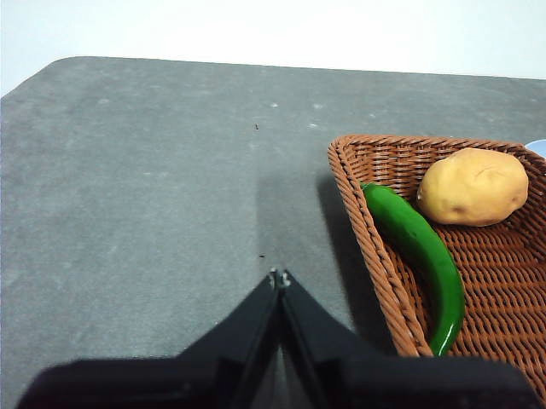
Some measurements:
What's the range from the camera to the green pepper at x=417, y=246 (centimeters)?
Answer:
Looks like 28 cm.
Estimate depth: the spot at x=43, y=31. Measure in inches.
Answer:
Depth: 27 in.
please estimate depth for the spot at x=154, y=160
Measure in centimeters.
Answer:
Its depth is about 41 cm.
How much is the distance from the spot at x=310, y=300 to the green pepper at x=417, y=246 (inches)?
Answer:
Approximately 8 in.
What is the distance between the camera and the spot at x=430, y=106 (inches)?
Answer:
Roughly 24 in.
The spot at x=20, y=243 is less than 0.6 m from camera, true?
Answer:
Yes.
